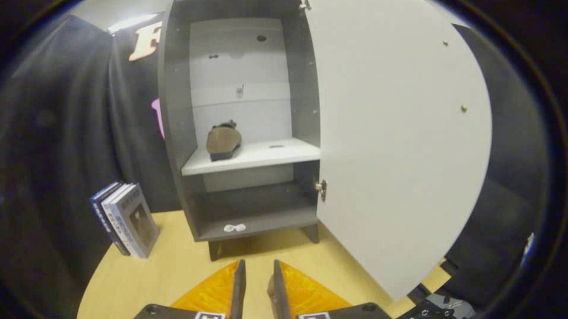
- How far is it from the spot at pixel (371, 282) over to the brown shoe seen at (223, 140)? Give it in centimeters.
- Around 56 cm
- Say which is more distant from the camera: the brown shoe seen at (223, 140) or the spot at pixel (227, 306).
- The brown shoe seen at (223, 140)
- If I'm looking through this camera, how far away is the spot at pixel (378, 194)? Give it in centimeters.
- Around 31 cm
- How far away does the spot at pixel (365, 315) sit from the point where this was shot? Give it in centimeters.
- Around 5 cm
- Depth check: which is nearer the camera, the spot at pixel (314, 232) or the spot at pixel (301, 294)?
- The spot at pixel (301, 294)
